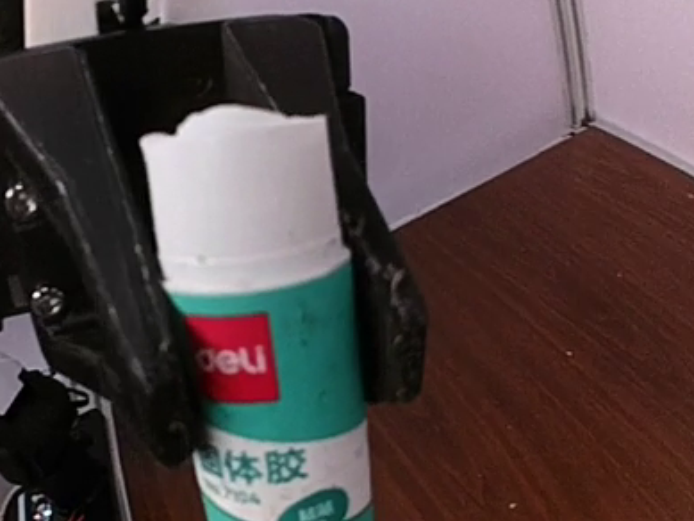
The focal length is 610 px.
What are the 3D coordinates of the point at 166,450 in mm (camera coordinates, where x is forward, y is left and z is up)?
(60, 19, -20)

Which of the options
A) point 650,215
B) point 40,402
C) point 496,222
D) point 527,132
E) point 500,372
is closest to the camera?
point 40,402

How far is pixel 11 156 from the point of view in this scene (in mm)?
85

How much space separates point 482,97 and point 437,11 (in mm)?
136

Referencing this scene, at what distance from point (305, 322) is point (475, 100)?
2.430 ft

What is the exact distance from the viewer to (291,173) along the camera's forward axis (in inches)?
2.40

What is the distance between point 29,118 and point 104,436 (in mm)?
561

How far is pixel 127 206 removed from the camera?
7.1 centimetres

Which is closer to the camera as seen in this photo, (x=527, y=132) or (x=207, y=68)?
(x=207, y=68)

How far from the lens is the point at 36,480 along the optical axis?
1.450 ft

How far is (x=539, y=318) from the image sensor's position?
54.9 centimetres

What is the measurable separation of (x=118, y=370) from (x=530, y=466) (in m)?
0.44

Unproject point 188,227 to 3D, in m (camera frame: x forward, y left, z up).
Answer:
(0.060, 0.016, 0.003)

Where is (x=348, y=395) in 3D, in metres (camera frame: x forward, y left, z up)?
(0.069, 0.000, -0.016)

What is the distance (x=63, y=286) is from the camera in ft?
0.35

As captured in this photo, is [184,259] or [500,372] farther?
[500,372]

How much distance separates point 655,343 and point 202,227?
0.52m

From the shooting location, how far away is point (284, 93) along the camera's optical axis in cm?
9.7

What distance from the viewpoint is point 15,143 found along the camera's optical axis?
0.268 feet

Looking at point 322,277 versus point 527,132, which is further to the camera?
point 527,132

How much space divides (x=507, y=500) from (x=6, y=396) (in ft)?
1.30

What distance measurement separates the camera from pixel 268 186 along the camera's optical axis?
6.0 cm

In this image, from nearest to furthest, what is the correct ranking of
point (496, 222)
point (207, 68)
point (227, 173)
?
1. point (227, 173)
2. point (207, 68)
3. point (496, 222)
